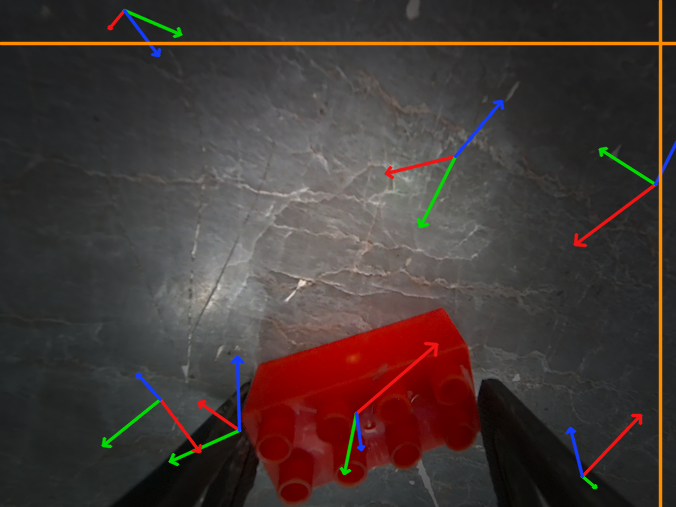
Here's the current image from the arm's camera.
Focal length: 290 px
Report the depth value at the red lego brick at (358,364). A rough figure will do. 8 cm
